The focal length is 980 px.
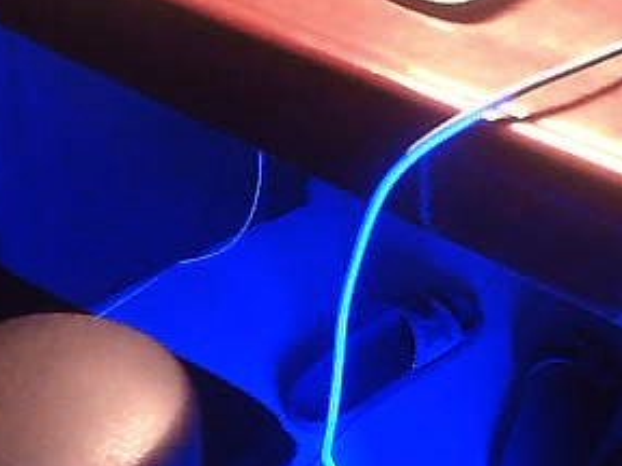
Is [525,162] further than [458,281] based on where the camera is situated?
No

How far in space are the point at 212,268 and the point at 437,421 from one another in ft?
1.373

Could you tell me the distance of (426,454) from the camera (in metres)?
1.180

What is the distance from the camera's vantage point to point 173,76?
0.443m

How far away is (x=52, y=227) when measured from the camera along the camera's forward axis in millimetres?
1267

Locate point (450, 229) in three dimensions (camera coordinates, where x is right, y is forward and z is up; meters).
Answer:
(0.054, 0.378, 0.001)

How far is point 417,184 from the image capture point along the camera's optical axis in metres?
0.373

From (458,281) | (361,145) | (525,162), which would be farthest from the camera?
(458,281)

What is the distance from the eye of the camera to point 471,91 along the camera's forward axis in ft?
1.161

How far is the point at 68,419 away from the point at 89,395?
0.010 m

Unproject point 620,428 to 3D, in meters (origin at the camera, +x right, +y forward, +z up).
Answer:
(0.360, 1.129, -0.229)

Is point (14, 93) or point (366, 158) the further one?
point (14, 93)

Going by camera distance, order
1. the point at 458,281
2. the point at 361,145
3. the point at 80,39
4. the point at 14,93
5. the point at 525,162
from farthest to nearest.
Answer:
the point at 458,281
the point at 14,93
the point at 80,39
the point at 361,145
the point at 525,162

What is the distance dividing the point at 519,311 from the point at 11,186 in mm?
652

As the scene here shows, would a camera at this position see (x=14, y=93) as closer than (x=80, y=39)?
No

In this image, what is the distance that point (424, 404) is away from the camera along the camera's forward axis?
123.1 centimetres

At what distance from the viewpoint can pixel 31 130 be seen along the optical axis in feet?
3.826

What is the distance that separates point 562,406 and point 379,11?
862 mm

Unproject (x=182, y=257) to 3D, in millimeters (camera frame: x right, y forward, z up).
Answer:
(-182, 1448, -34)

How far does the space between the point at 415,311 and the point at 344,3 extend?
89.5 cm

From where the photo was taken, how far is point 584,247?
0.334m

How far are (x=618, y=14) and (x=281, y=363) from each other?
96.3 centimetres

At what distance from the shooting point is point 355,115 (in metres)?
0.376
